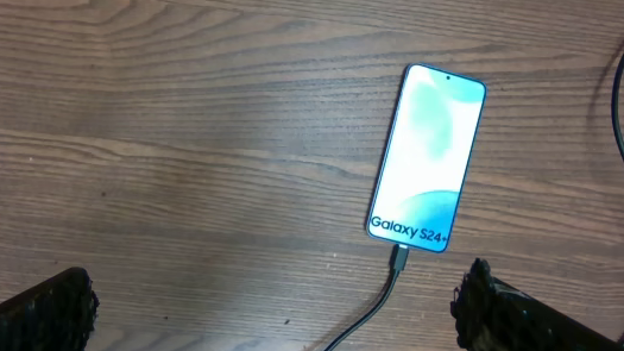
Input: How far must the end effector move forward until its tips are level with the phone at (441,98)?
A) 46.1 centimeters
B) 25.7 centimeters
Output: B)
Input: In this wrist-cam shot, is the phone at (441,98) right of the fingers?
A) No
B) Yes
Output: B)
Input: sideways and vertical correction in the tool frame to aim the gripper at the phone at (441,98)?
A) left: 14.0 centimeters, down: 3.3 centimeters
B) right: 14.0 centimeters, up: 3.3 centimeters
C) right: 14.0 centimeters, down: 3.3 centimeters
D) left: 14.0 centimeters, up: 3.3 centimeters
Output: C)
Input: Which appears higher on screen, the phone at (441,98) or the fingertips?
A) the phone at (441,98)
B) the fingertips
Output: A)
